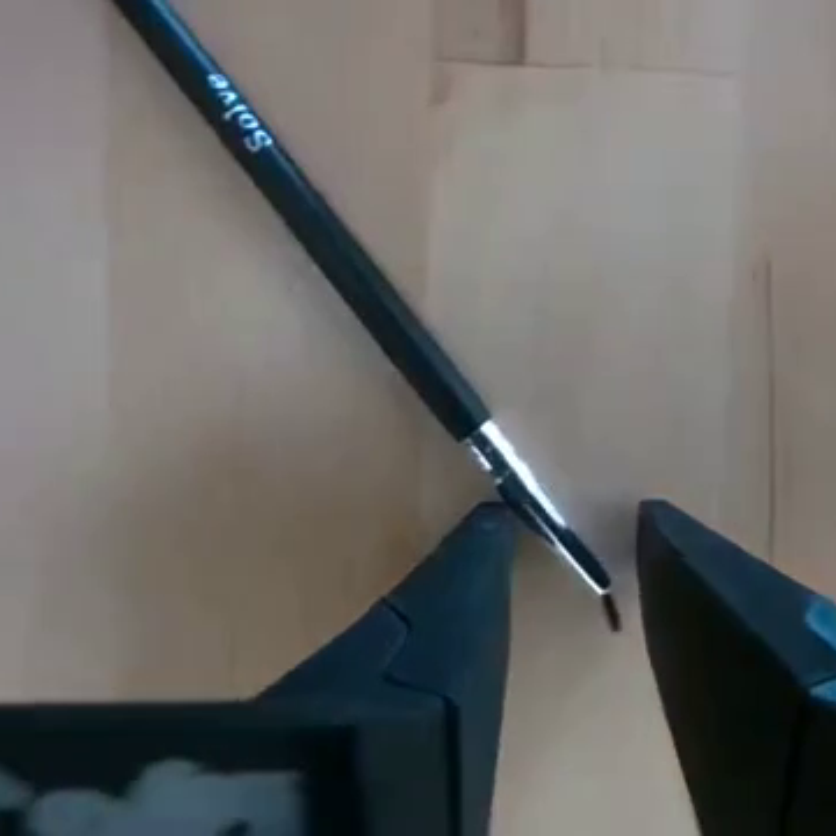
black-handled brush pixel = (356, 277)
